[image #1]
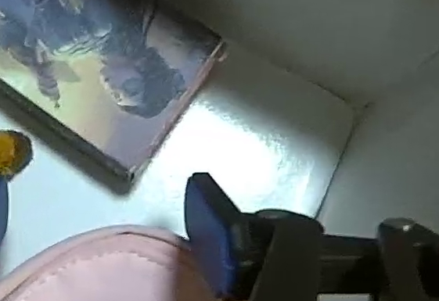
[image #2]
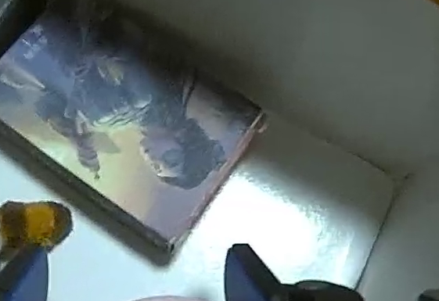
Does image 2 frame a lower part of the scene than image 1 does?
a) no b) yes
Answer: a
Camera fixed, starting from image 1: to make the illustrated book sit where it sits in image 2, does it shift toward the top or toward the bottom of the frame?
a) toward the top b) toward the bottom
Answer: b
